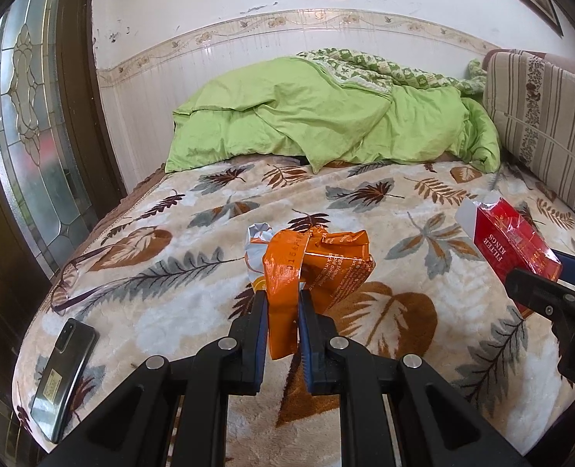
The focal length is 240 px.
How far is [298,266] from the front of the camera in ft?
0.346

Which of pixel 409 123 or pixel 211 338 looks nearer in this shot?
pixel 211 338

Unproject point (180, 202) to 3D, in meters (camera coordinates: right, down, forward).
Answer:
(-0.238, -0.069, 0.490)

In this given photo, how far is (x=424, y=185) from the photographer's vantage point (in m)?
0.447

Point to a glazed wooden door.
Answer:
[33,133]

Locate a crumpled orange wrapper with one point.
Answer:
(315,268)

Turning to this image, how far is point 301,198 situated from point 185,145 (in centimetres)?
44.9

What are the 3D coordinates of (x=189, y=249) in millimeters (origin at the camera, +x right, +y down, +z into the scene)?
(-138, 23, 313)

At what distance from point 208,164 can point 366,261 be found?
63.0 cm

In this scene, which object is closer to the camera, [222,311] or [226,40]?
[222,311]

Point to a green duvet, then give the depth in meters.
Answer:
(323, 113), 0.537 meters

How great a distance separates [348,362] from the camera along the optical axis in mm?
67

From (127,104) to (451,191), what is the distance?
1.254 m

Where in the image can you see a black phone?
[64, 376]

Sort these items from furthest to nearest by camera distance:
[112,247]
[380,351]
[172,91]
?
[172,91] → [112,247] → [380,351]

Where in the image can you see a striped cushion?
(548,125)

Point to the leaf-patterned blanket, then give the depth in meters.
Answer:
[207,287], 0.256 meters

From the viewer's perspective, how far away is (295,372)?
6.44 inches

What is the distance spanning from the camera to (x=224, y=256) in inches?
12.10

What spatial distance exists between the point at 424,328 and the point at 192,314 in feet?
0.747

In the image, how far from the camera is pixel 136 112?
2.684ft

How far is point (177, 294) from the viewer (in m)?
0.249

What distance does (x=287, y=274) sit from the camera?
0.107m
